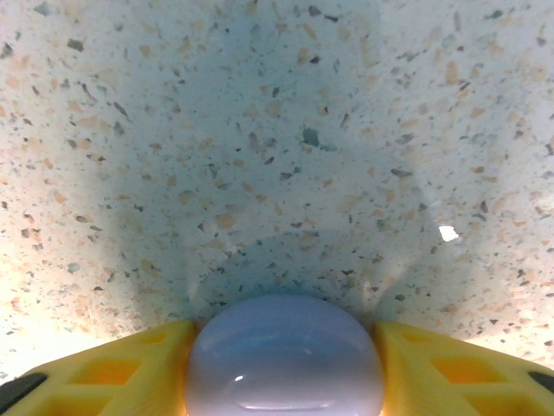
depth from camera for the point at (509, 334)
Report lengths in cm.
9.1 centimeters

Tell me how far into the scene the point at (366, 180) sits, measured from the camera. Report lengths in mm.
74 millimeters

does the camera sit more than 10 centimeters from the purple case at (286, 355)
no

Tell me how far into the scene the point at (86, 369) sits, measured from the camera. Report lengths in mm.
67 millimeters

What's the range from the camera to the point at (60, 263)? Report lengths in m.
0.085 meters

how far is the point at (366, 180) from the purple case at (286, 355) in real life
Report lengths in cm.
4.1 centimeters

